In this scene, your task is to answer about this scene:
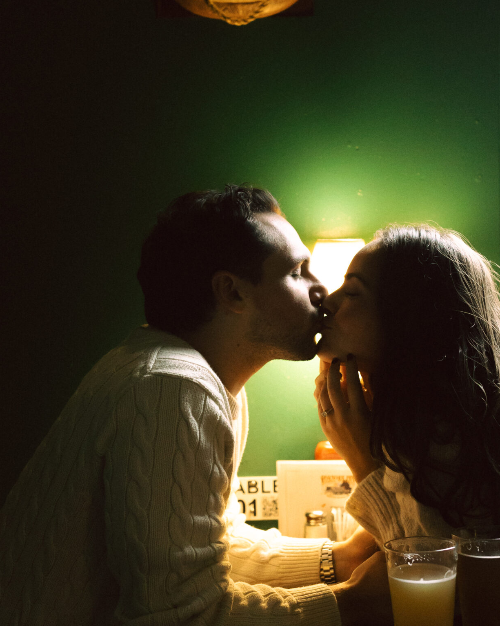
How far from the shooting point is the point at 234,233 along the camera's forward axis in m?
1.48

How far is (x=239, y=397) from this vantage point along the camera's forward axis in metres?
1.65

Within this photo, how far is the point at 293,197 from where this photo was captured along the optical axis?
6.56 ft

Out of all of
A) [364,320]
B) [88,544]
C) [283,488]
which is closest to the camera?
[88,544]

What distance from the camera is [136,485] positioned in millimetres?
1116

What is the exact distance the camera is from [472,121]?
6.45 ft

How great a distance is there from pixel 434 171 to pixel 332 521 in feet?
2.78

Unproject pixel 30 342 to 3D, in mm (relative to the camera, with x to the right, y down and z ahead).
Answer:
(-521, 69, 2036)

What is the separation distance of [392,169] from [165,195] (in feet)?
1.79

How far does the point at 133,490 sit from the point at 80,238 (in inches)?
40.7

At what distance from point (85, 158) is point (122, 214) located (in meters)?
0.16

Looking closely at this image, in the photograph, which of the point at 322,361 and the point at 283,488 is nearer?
the point at 322,361

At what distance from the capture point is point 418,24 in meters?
1.97

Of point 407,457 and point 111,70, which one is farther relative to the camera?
point 111,70

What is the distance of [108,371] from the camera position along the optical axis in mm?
1288

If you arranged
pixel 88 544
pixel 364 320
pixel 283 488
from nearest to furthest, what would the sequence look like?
pixel 88 544
pixel 364 320
pixel 283 488

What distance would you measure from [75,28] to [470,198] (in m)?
1.01

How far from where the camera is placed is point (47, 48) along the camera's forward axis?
2.00 metres

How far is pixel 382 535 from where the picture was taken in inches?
54.0

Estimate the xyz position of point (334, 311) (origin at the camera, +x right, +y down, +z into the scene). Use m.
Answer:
(0.15, 0.00, 1.50)

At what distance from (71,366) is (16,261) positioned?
28 centimetres

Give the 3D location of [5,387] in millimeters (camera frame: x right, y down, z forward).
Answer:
(-582, 177, 2041)

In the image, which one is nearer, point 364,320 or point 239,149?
point 364,320
